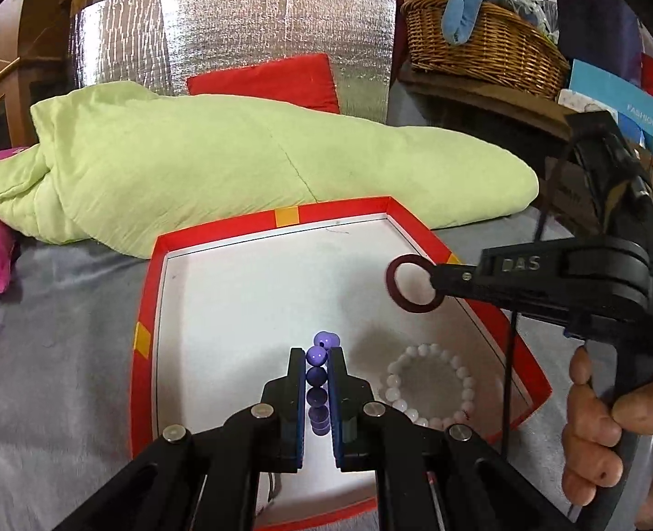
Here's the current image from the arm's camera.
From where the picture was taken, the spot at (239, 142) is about 25.4 cm away.
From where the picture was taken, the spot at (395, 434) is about 6.1 cm away.
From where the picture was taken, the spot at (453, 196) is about 33.7 cm away.
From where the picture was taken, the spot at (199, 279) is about 24.5 cm away.
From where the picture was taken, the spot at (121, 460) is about 11.3 cm away.
